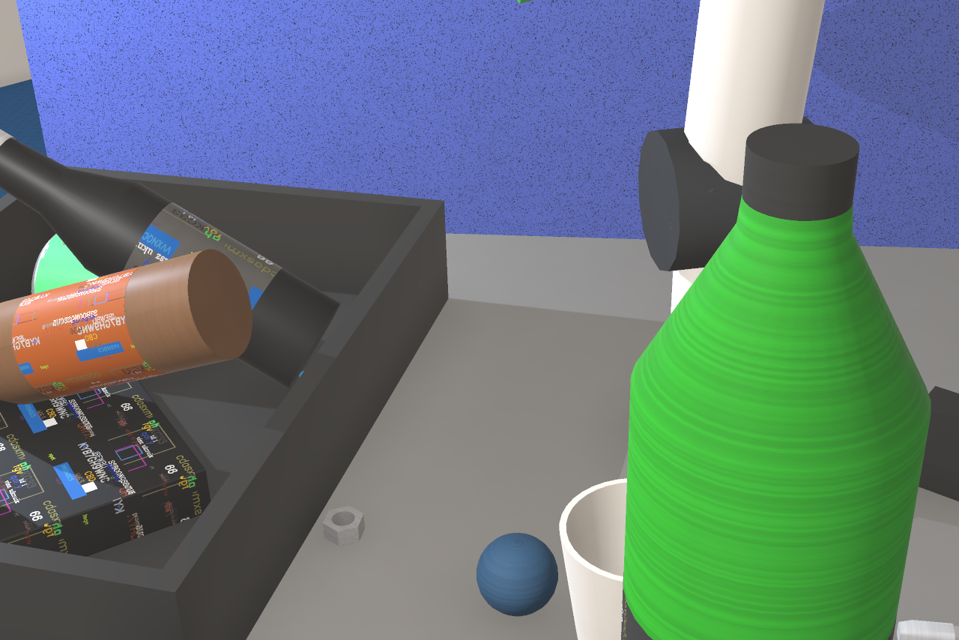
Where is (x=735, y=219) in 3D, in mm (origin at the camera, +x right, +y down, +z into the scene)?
(128, -50, 671)

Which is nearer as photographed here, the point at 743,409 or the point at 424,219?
the point at 743,409

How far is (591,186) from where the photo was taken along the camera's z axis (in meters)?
1.337

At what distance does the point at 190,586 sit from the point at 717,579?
275 mm

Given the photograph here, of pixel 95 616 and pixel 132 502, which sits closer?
pixel 95 616

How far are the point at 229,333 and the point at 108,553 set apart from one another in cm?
13.1

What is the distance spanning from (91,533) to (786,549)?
1.410 feet

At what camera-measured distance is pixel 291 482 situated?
0.682 metres

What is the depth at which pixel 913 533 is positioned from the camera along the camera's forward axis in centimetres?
70.2

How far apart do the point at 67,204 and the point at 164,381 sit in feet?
0.443

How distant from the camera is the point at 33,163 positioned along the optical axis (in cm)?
77.7

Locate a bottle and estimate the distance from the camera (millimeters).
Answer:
[775,423], 364 millimeters

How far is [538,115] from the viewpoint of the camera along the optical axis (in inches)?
51.41

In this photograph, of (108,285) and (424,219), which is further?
(424,219)

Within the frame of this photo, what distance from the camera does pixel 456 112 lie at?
1.315m

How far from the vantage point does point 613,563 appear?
0.629 m

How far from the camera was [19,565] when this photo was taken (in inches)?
22.95

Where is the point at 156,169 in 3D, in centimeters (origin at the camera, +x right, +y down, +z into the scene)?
(-33.3, -15.5, 138.6)
